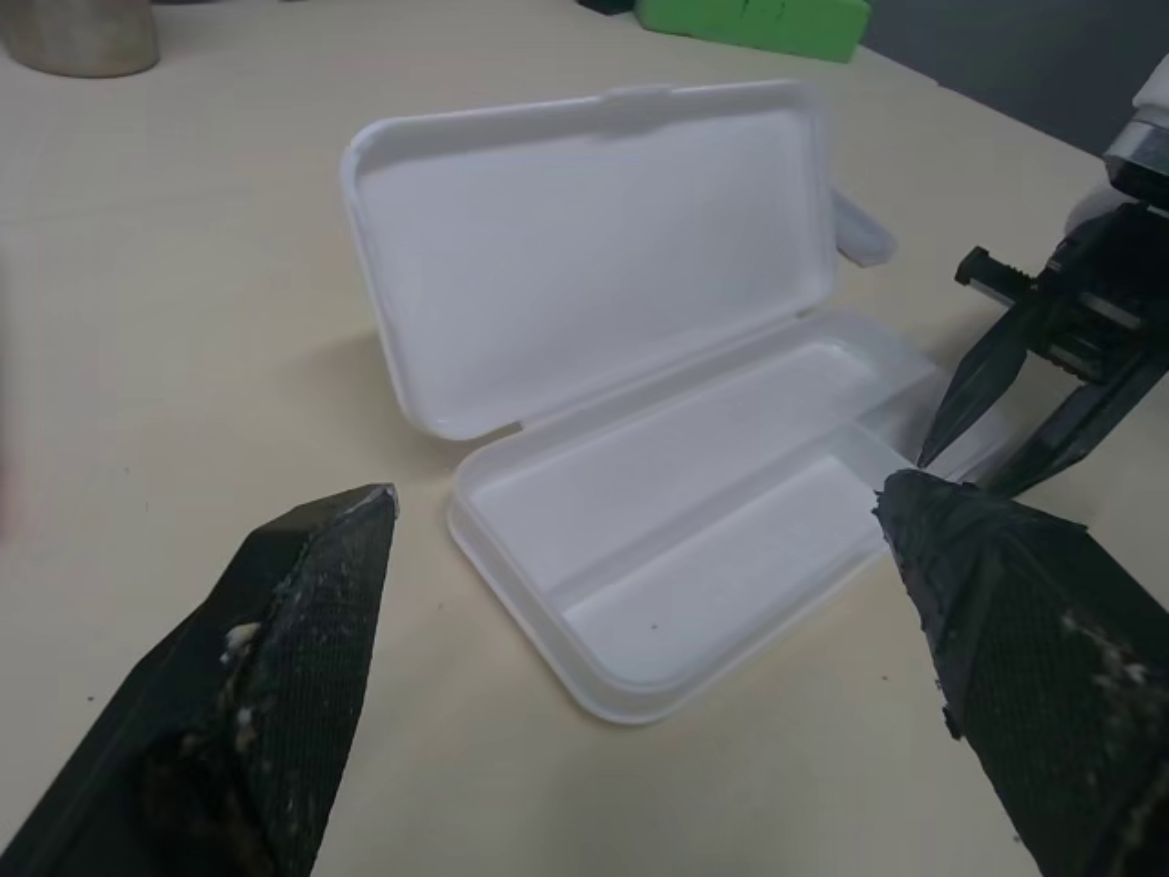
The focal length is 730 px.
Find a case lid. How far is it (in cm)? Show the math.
Pixel: (558, 251)
Endpoints: (575, 101), (611, 386)
Apparent size = sqrt((611 - 575)^2 + (386 - 101)^2) = 287 px
Actual size: about 8.5 cm
Distance from the camera = focal length * actual size / apparent size = 730 * 8.5 / 287 = 21.6 cm
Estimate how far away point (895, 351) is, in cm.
30.5
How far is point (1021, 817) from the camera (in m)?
0.071
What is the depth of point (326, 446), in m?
0.215
